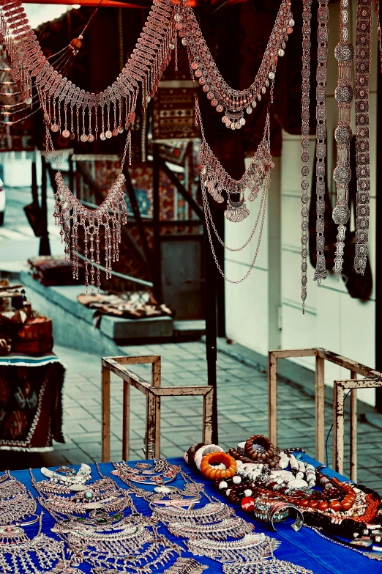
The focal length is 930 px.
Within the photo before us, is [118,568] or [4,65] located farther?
[4,65]

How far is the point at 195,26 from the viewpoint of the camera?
13.9 ft

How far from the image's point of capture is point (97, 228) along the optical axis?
4.43 metres

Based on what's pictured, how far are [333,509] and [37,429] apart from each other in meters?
2.90

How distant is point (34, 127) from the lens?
889cm

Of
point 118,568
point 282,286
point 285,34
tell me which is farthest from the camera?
point 282,286

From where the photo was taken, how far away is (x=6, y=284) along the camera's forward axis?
7.30 meters

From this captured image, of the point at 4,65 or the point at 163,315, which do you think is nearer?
the point at 4,65

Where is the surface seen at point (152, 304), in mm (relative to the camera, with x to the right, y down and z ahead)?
(-435, 199, 10508)

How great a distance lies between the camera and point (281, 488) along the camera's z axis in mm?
3662

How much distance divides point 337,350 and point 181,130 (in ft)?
7.48

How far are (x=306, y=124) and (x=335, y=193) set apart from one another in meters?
4.01

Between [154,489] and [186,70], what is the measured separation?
430cm

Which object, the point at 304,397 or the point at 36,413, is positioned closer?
the point at 36,413

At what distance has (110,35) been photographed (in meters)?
7.70

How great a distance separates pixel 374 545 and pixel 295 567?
34 cm

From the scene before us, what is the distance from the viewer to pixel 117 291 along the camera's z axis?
1148 cm

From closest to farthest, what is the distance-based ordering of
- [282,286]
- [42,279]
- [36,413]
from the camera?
[36,413] → [282,286] → [42,279]

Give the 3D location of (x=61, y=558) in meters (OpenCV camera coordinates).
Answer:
(-0.42, 0.89, 3.03)

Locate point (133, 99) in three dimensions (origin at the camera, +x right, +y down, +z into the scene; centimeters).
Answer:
(-27, -88, 436)

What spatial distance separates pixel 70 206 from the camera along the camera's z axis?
4.48 meters

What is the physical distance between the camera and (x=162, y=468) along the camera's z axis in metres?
3.96

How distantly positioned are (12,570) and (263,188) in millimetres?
2338
